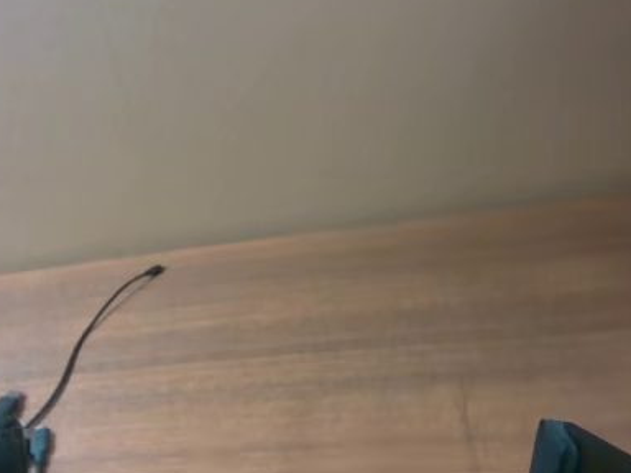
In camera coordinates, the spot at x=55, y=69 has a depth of 57 cm.
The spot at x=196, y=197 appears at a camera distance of 64 cm.
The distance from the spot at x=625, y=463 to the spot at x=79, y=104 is 62 cm.
